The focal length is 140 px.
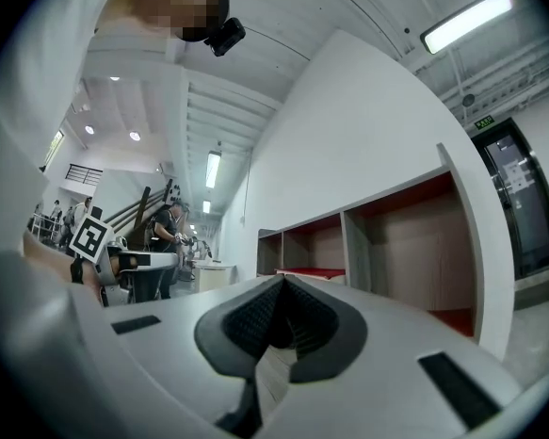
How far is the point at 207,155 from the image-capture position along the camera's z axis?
8.444 ft

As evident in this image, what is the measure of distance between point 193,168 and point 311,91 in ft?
10.190

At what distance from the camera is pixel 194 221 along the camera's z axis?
4887 mm

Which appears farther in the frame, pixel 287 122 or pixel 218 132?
pixel 218 132

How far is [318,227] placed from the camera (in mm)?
539

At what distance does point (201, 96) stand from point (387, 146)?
2.100 metres

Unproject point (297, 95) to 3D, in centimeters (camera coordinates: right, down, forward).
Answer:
(19.2, -113.0, 102.3)

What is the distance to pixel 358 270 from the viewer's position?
31.1 cm

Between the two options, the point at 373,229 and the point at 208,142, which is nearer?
the point at 373,229

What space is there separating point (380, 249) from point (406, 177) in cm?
22.0

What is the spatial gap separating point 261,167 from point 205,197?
12.551ft

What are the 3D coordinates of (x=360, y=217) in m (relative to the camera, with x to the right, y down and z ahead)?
(0.242, -0.004, 0.363)

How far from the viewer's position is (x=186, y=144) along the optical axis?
220.7 cm

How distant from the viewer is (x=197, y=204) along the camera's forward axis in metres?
5.470

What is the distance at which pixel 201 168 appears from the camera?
3008 mm

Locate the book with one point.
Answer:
(311,274)

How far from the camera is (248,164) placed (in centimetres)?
236.7
